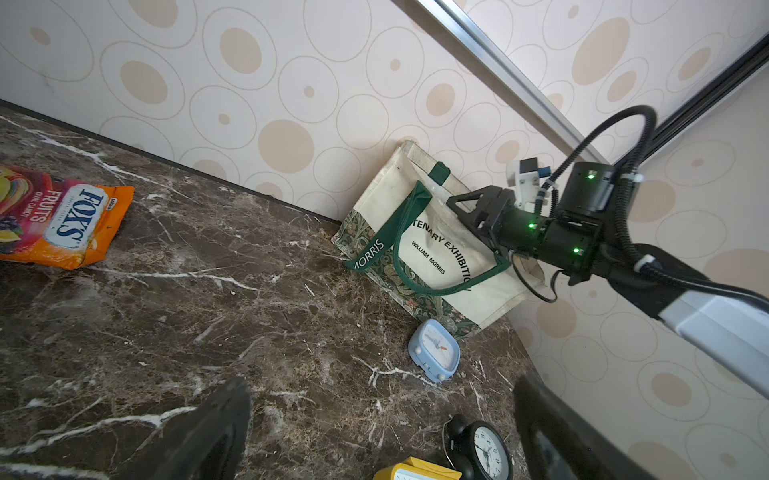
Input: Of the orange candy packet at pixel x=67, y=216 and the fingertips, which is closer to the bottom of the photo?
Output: the fingertips
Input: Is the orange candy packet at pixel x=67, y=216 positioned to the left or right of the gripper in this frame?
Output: left
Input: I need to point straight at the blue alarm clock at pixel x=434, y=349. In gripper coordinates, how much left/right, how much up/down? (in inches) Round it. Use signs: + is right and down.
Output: [4, 12]
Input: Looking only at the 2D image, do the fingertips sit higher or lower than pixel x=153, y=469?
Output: higher
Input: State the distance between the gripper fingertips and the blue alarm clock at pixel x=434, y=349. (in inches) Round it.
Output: 17
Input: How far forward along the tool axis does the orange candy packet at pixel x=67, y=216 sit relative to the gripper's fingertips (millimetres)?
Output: 219
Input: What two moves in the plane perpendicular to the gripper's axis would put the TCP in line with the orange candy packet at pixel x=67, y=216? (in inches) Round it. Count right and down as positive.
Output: [-14, 1]
